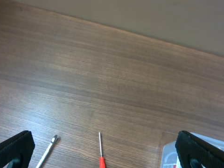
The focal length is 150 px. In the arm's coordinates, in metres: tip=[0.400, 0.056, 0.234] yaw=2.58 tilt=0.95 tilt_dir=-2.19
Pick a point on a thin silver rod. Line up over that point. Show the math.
Thin silver rod: pixel (49, 150)
Where the gripper would land: (96, 156)
Offset right in the image ≈ -0.097 m
Offset up in the image ≈ 0.010 m
Image right, in the arm's axes = (cos(yaw), sin(yaw)) = (cos(2.58), sin(2.58)) = (-0.846, 0.533)
Image up, in the arm's axes = (-sin(yaw), cos(yaw)) = (-0.533, -0.846)
Move = offset right * image right + offset up * image up = -0.097 * (-0.846, 0.533) + 0.010 * (-0.533, -0.846) = (0.077, -0.060) m
Goal = tip + move = (0.400, 0.056) + (0.077, -0.060) = (0.477, -0.004) m
Distance to move = sqrt(0.077^2 + (-0.060)^2) = 0.098 m
Lined up before moving (within 0.02 m)? 0.098 >= 0.02, so no
